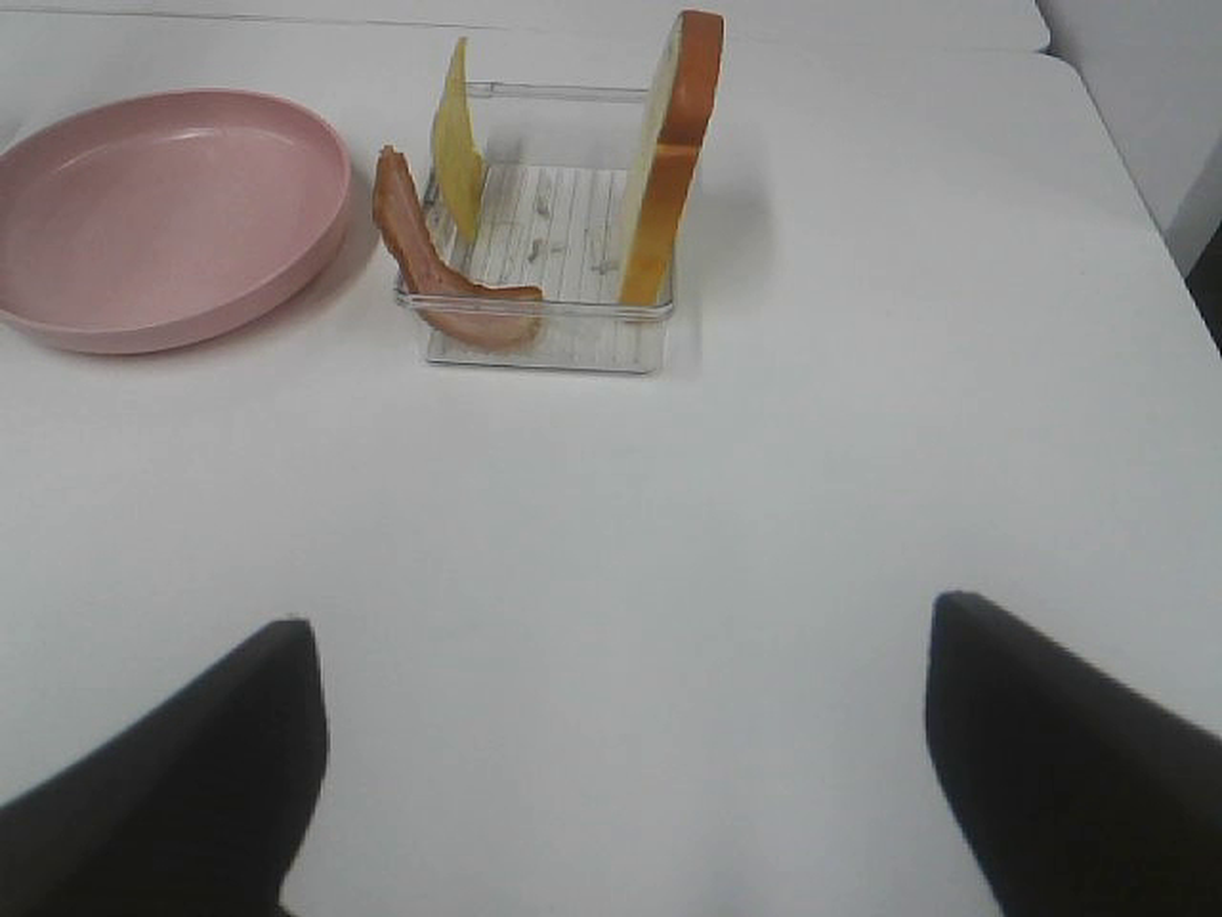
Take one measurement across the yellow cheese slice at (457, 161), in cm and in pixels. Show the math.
True size ≈ 8.6 cm
Opposite edges: (445, 79), (470, 242)
Size in the image = √((470 − 445)² + (242 − 79)²) = 165 px
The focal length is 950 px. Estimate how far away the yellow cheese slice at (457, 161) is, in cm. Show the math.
Distance from the camera = focal length × true size ÷ size in the image = 950 × 8.6 ÷ 165 = 49.5 cm
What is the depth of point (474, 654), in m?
0.382
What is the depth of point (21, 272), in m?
0.510
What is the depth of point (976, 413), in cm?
46.6
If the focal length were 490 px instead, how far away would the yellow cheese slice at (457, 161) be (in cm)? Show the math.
Distance from the camera = focal length × true size ÷ size in the image = 490 × 8.6 ÷ 165 = 25.5 cm
